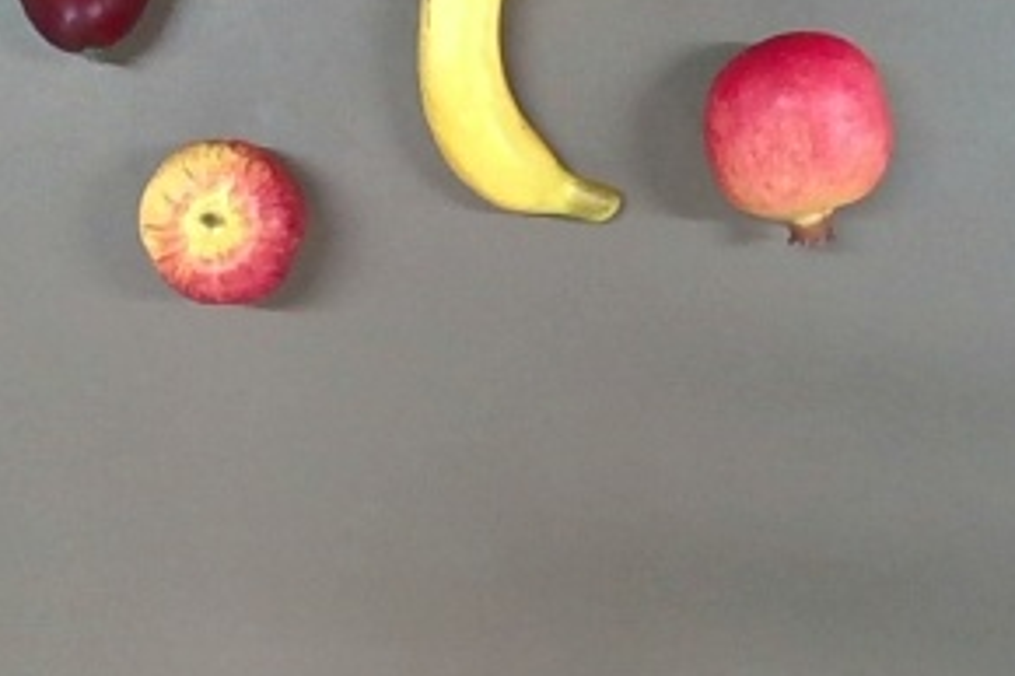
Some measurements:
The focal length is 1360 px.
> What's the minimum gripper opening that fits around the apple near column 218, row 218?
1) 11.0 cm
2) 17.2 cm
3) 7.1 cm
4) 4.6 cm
3
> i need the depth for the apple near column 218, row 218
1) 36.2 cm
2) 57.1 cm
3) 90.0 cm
2
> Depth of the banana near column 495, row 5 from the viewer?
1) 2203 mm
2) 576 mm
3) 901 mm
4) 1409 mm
2
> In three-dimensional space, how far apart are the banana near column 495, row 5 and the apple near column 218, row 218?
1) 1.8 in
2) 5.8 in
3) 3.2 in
2
